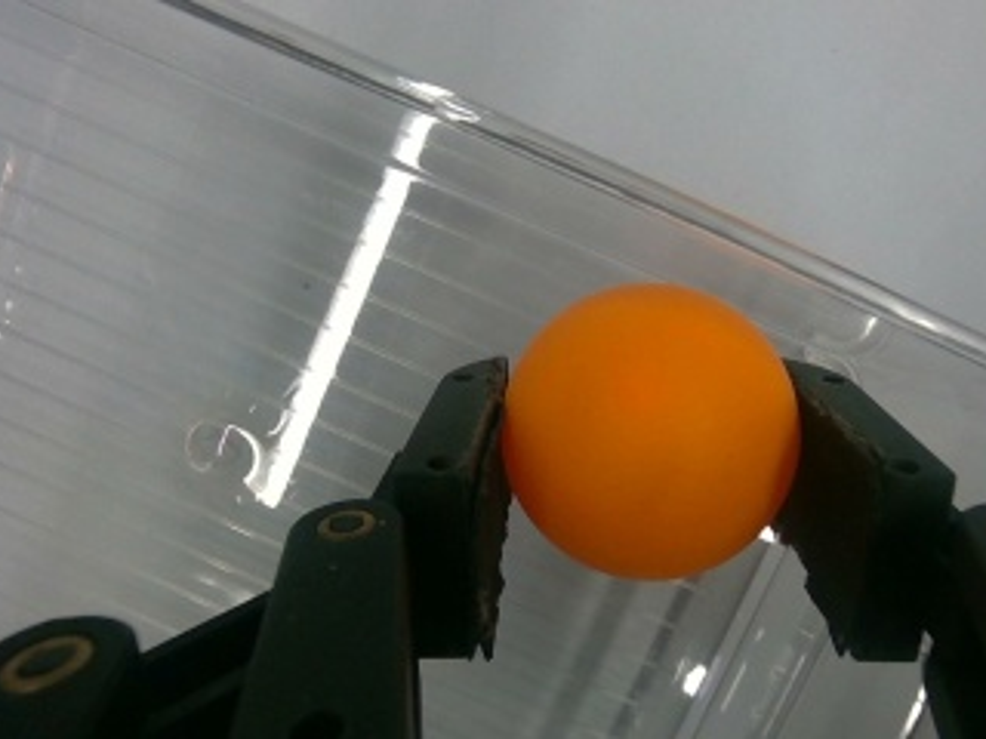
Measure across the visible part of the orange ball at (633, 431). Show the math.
True size ≈ 3.5 cm
Endpoints: (503, 431), (799, 431)
Apparent size = 799 - 503 = 296 px
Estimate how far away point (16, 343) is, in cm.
16.4
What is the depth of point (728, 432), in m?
0.07
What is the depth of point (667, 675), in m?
0.16
